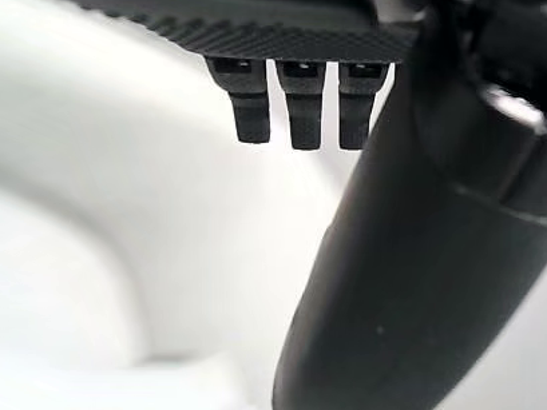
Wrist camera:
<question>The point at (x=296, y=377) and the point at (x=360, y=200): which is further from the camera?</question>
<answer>point at (x=296, y=377)</answer>
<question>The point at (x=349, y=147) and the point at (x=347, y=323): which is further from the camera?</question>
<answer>point at (x=349, y=147)</answer>
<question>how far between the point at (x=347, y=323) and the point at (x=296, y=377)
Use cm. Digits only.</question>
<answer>2.7</answer>
